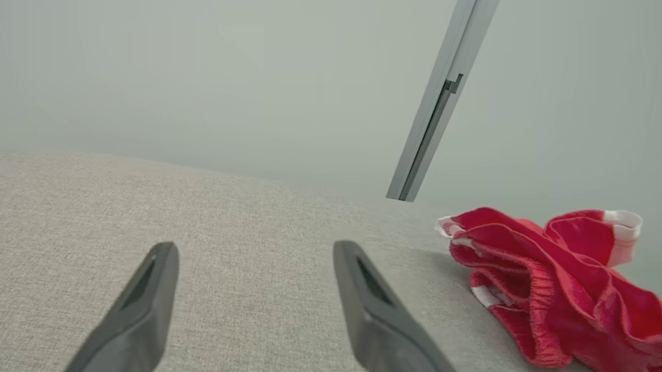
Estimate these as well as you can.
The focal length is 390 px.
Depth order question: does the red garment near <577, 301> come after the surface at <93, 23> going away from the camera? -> no
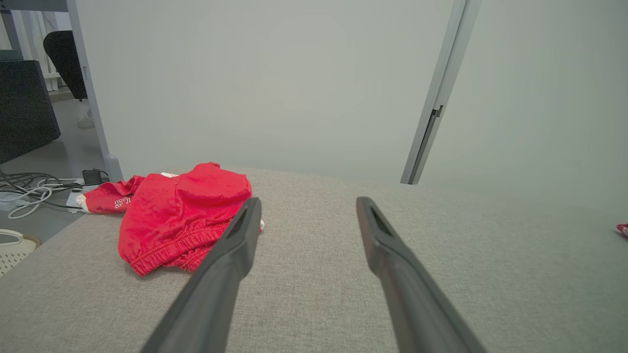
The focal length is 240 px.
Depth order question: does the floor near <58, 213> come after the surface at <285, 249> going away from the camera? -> yes
